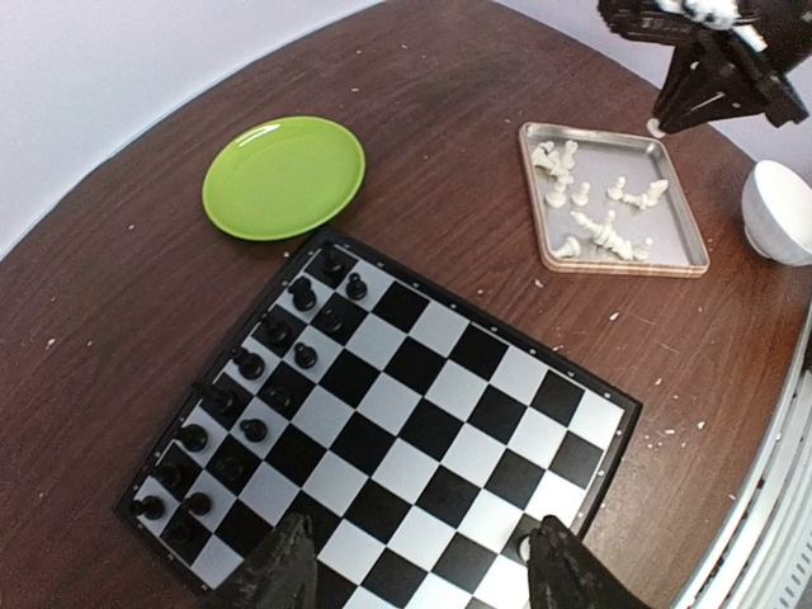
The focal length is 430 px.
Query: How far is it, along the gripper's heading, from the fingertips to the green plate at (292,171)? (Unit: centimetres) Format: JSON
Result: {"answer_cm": 32.6}
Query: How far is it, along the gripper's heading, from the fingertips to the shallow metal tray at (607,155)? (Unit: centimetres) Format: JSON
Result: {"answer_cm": 36.9}
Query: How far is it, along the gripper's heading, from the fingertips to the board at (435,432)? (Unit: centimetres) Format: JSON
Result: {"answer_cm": 15.1}
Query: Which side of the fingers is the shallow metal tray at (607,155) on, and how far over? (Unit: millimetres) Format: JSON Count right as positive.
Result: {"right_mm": 194}
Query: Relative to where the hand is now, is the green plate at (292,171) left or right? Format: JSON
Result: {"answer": "left"}
